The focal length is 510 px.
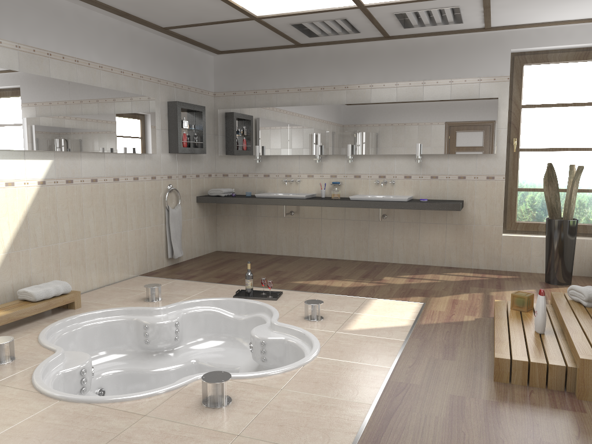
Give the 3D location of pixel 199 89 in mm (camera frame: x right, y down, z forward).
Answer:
(-1223, -1675, 6473)

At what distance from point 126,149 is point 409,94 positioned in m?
3.19

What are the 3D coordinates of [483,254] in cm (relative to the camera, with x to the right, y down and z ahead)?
(212, 36, 581)

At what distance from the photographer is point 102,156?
493 cm

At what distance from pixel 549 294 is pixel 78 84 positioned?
4.64 metres

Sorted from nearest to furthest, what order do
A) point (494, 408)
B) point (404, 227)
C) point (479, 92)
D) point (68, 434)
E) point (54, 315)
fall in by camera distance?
point (68, 434) < point (494, 408) < point (54, 315) < point (479, 92) < point (404, 227)

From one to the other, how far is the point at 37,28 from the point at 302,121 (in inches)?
121

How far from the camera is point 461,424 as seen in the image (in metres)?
2.37

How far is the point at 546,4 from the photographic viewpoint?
457cm

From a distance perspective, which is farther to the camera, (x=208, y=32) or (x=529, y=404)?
(x=208, y=32)

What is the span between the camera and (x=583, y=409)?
2.51m

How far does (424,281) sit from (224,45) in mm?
3604

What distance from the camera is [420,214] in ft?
19.8

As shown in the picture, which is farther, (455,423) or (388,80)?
(388,80)

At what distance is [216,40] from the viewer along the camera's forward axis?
5903 mm

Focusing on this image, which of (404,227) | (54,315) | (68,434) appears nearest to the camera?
(68,434)

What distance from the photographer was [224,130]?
674cm

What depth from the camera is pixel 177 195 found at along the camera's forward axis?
6119mm

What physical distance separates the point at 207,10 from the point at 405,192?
9.72 feet

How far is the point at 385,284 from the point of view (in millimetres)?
5093

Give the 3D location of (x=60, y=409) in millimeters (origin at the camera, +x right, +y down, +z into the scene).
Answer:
(-1154, 918, 2518)

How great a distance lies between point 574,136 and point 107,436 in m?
5.37

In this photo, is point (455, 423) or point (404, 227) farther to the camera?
point (404, 227)
